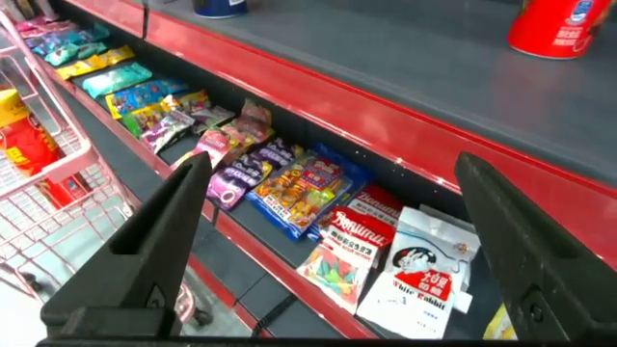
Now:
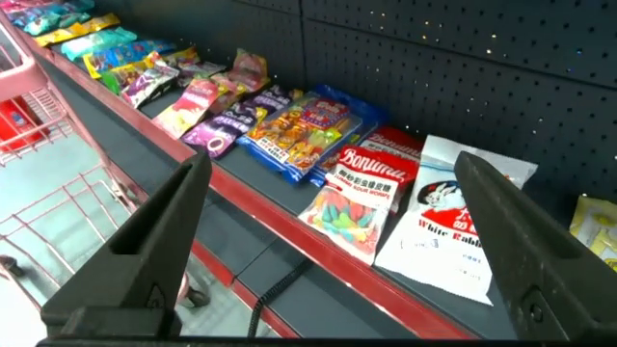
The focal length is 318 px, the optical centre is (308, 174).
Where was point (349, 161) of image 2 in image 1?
[339, 223]
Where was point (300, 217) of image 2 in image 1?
[298, 270]
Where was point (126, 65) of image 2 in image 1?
[145, 107]
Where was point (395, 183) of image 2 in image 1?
[375, 248]
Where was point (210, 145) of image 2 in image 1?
[223, 197]
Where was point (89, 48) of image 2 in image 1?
[109, 87]
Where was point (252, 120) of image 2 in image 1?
[258, 173]
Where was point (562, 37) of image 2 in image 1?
hidden
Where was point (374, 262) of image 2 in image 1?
[356, 312]
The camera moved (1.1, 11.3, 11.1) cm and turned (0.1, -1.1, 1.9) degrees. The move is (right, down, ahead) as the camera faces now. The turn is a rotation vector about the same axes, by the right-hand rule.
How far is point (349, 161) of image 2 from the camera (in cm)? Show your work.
In image 1: (339, 223)
Lens distortion: small
Without the rotation = (339, 223) rotated by (-0.1, 1.1, -1.9) degrees = (347, 223)
Disparity in y = 223 - 161 = 62 px
Pixels from centre = 223 - 174 = 49 px
Depth = (focal length * move down - pixels from centre * move ahead) / disparity = (318 * 11.3 - 49 * 11.1) / 62 = (3593.4 - 543.9) / 62 = 3049.5 / 62 = 49.2 cm
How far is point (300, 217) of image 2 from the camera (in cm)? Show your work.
In image 1: (298, 270)
Lens distortion: small
Without the rotation = (298, 270) rotated by (-0.1, 1.1, -1.9) degrees = (307, 271)
Disparity in y = 271 - 217 = 54 px
Pixels from centre = 271 - 174 = 97 px
Depth = (focal length * move down - pixels from centre * move ahead) / disparity = (318 * 11.3 - 97 * 11.1) / 54 = (3593.4 - 1076.7) / 54 = 2516.7 / 54 = 46.6 cm
